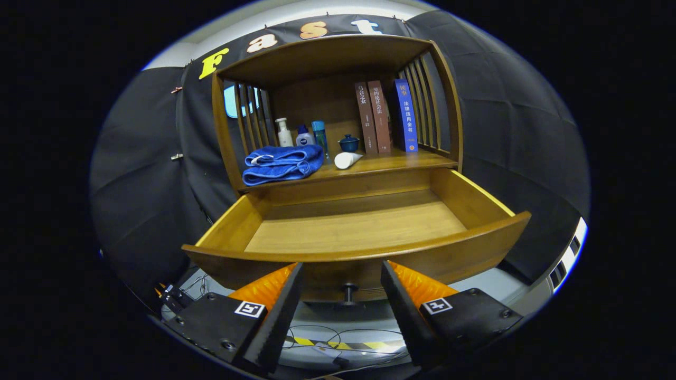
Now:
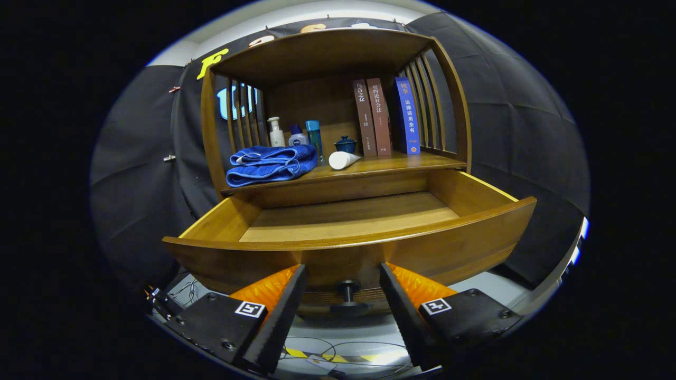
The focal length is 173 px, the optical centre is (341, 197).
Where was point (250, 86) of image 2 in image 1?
[256, 88]
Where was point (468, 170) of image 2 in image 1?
[460, 169]
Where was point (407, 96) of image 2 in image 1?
[406, 97]
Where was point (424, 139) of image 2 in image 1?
[422, 137]
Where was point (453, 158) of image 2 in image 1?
[447, 157]
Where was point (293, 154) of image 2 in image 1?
[303, 155]
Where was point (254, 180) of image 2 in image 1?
[268, 179]
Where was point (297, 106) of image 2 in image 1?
[301, 106]
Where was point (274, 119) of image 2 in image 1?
[282, 120]
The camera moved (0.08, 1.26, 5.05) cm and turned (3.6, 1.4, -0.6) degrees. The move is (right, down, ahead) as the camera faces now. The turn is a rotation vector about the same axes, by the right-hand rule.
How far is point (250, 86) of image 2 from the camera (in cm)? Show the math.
In image 1: (256, 88)
Lens distortion: too large to triangulate
Estimated depth ≈ 42.1 cm
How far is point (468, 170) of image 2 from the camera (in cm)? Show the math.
In image 1: (460, 169)
Lens distortion: too large to triangulate
Estimated depth ≈ 27.5 cm
